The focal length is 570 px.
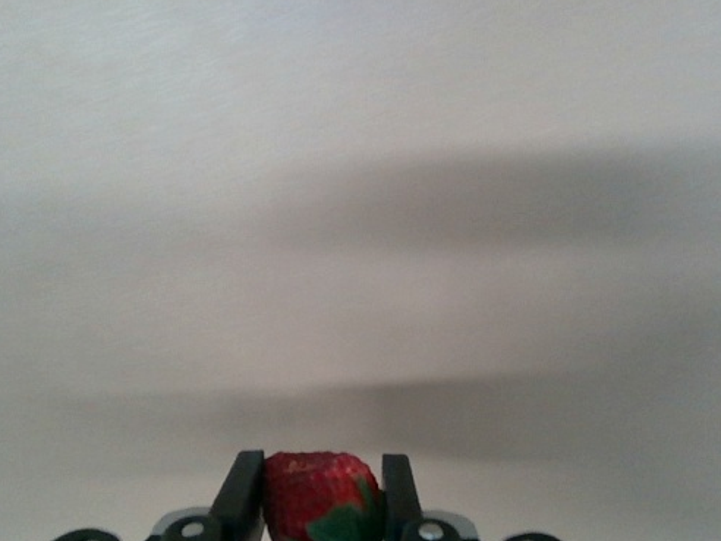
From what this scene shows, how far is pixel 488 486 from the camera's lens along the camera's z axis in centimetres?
21.3

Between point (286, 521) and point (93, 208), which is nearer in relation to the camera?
point (286, 521)

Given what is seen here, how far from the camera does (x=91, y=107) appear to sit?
0.188 metres

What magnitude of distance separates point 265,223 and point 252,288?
0.024 m

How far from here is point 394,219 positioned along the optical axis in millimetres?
190

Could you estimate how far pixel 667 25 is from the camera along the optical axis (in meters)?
0.169

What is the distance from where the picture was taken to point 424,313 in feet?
0.647

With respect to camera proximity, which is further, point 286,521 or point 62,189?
point 62,189

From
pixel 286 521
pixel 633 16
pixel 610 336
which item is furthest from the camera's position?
pixel 610 336

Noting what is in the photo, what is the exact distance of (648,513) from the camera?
21.1 cm

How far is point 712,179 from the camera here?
0.179 metres

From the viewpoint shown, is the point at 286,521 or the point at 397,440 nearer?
the point at 286,521

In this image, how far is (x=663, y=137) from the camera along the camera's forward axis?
0.177 m

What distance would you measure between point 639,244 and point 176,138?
0.515 feet

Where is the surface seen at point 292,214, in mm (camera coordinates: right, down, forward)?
(-23, -19, 192)

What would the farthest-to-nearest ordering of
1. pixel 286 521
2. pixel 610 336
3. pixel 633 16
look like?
pixel 610 336 > pixel 633 16 > pixel 286 521

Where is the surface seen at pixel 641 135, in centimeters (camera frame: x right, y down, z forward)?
(8.8, -4.2, 17.8)

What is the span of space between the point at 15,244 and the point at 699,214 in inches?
9.24

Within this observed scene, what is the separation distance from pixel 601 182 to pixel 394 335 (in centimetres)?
8.5

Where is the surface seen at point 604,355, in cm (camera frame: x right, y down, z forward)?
(8.5, 3.0, 19.7)

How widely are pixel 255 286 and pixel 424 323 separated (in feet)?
0.198

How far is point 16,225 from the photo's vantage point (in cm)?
20.0

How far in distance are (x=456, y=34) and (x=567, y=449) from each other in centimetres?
15.0
